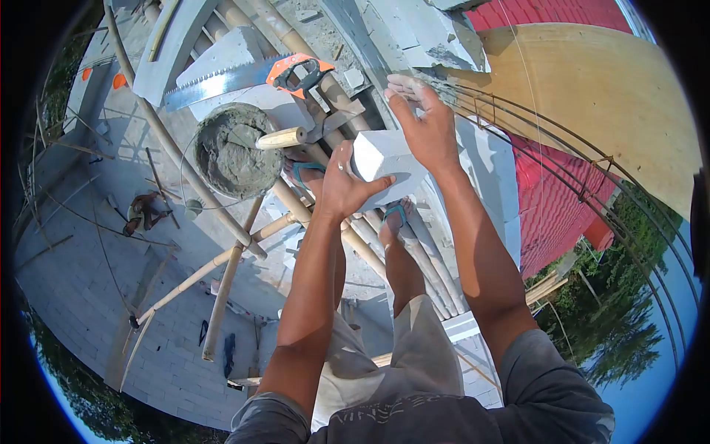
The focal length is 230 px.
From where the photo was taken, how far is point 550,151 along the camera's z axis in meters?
1.16

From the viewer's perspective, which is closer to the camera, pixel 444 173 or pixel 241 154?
pixel 444 173

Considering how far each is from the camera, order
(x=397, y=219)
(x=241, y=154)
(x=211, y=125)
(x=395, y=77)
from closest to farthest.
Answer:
(x=395, y=77)
(x=211, y=125)
(x=241, y=154)
(x=397, y=219)

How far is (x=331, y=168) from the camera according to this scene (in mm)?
404

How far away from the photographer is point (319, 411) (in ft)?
1.12

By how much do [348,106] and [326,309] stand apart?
559 millimetres

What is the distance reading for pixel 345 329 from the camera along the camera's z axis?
0.42 m

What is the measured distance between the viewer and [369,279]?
3.65 meters

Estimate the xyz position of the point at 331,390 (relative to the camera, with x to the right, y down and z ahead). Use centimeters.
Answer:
(-5.7, 31.7, 35.2)

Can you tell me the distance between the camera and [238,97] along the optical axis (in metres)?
0.49

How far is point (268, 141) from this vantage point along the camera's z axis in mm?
403

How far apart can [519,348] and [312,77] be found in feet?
2.14

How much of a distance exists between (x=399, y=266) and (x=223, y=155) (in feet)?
2.00

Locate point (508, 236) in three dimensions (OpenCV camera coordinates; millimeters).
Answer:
(538, 40, 708)

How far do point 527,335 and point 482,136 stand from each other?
511 millimetres

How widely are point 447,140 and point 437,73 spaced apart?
624mm

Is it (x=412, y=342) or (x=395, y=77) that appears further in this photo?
(x=412, y=342)

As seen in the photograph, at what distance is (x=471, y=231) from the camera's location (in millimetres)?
284

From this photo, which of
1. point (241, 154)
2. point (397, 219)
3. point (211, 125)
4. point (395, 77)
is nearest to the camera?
point (395, 77)

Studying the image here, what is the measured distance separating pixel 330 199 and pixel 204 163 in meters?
0.37

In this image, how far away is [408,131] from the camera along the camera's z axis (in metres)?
0.26

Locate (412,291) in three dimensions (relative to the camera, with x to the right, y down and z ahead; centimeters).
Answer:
(14.8, 19.1, 62.9)
